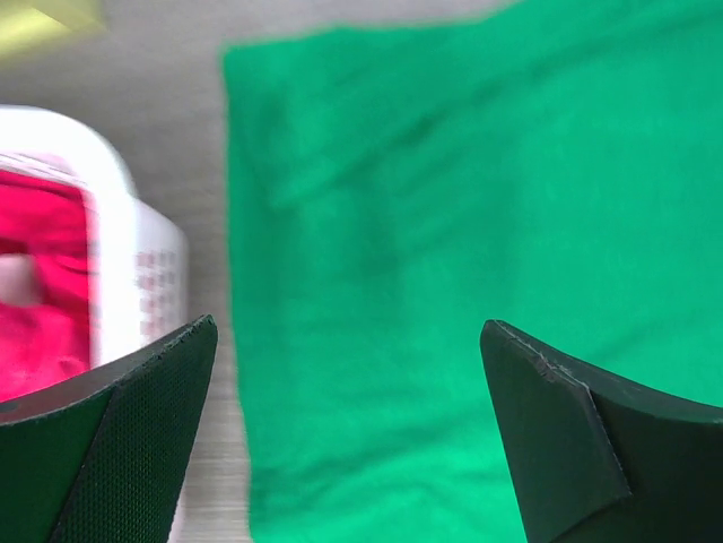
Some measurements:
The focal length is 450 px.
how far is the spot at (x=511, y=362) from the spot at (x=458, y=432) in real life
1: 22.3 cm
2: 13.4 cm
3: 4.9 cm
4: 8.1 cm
2: 13.4 cm
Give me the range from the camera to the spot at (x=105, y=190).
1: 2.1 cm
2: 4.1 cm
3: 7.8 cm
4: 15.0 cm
4: 15.0 cm
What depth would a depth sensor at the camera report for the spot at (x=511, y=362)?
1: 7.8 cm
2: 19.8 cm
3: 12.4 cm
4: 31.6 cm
3: 12.4 cm
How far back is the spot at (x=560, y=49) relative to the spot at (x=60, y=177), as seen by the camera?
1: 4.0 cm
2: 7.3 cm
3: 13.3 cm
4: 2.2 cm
1: 4.0 cm
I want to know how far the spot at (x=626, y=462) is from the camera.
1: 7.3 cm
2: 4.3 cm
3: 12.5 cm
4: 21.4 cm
1: 7.3 cm
